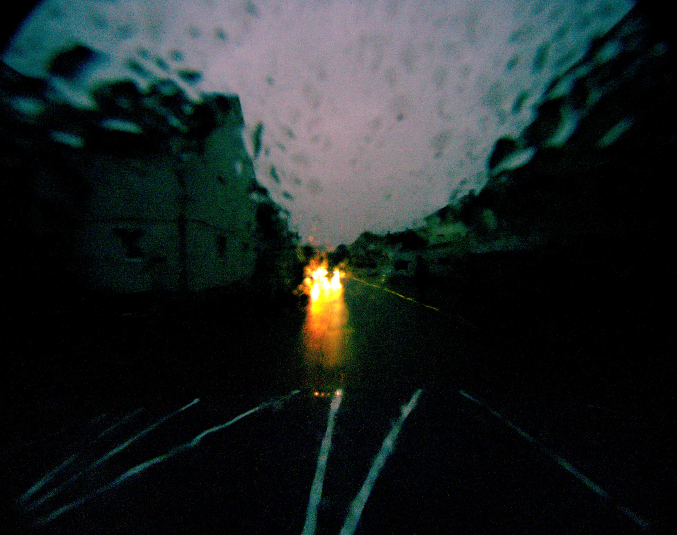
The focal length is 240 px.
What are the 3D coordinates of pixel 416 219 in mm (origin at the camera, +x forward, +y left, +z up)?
(66579, -21388, 14248)

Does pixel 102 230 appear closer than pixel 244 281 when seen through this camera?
Yes

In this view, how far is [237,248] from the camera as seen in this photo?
13.2 m

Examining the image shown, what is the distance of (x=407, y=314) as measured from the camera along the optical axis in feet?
27.3

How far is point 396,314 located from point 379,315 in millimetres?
601

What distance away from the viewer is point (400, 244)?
47344mm

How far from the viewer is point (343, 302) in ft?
37.1

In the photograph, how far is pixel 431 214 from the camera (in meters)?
39.9

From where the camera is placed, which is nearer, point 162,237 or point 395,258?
point 162,237

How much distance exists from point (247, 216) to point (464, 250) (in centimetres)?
1682

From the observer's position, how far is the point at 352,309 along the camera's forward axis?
31.0 feet

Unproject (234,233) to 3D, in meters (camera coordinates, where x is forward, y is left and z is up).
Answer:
(12.74, 5.66, 1.98)

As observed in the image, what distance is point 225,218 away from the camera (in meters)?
11.6

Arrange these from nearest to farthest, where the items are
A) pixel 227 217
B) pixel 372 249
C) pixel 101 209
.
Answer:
pixel 101 209, pixel 227 217, pixel 372 249

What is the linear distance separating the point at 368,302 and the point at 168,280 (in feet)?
27.1

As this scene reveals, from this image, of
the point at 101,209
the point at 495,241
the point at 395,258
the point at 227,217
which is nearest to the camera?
the point at 101,209

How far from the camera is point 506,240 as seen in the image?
479 inches

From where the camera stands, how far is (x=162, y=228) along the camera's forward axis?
8.90m

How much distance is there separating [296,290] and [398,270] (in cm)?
1210

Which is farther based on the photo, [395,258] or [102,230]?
[395,258]

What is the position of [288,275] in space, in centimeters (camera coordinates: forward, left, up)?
(1051, 228, -22)

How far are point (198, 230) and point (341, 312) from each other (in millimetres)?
6398

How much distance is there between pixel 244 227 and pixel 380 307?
972cm
